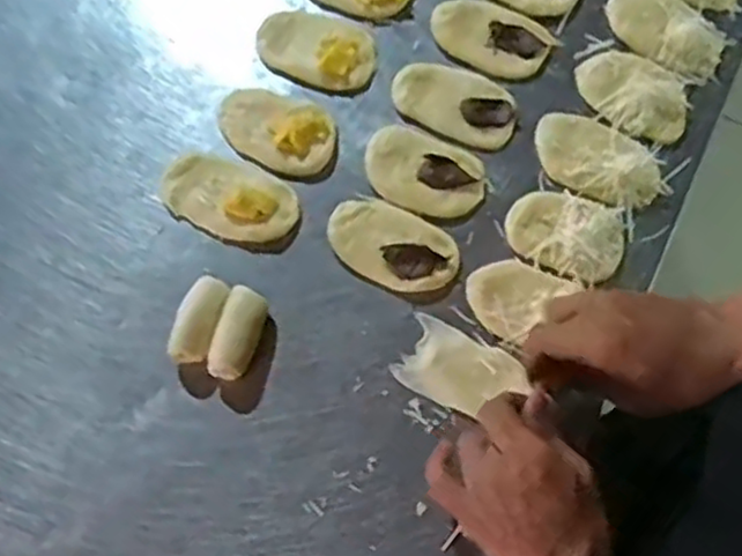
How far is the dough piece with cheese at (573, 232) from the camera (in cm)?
56.7
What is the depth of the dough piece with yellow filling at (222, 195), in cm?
57.4
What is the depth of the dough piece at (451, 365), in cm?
55.3
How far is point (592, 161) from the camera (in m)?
0.579
